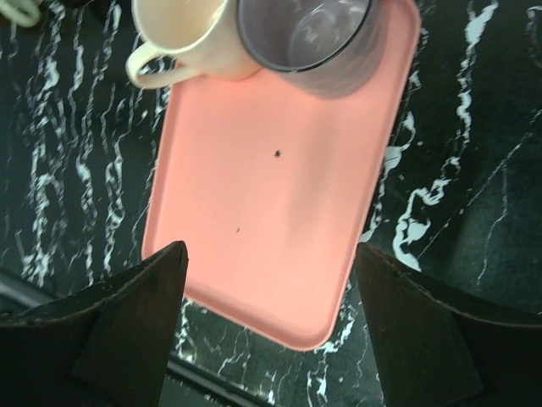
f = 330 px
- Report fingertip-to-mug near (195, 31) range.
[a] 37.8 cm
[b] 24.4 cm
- b
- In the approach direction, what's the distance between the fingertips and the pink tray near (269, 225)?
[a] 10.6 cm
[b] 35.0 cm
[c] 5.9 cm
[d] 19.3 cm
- a
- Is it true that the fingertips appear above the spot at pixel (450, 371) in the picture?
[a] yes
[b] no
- a
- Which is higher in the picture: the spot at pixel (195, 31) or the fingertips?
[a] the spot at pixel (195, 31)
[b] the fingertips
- a
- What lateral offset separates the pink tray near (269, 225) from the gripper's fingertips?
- left by 0.2 cm
